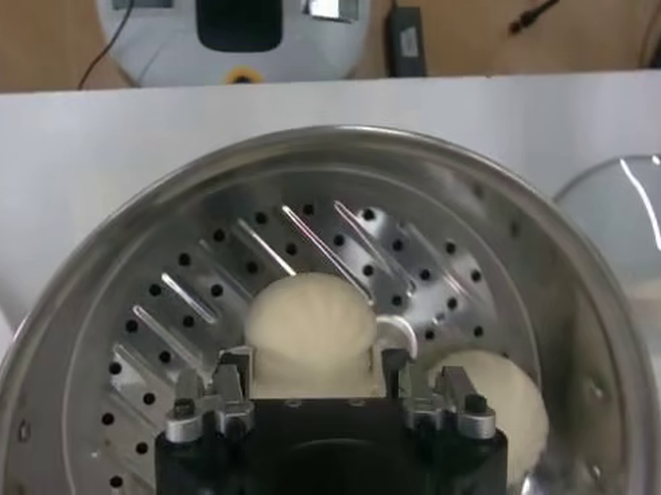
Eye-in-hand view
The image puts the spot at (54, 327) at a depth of 18.3 cm.
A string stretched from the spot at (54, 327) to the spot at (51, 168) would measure 22.7 cm.
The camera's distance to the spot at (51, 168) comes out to 35.2 cm.
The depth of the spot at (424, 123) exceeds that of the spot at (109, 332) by 20.0 cm.
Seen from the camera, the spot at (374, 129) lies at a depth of 18.6 cm.
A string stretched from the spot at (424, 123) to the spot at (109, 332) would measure 33.2 cm.
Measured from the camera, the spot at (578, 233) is 20.6 cm away.
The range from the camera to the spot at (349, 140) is 19.0 cm.
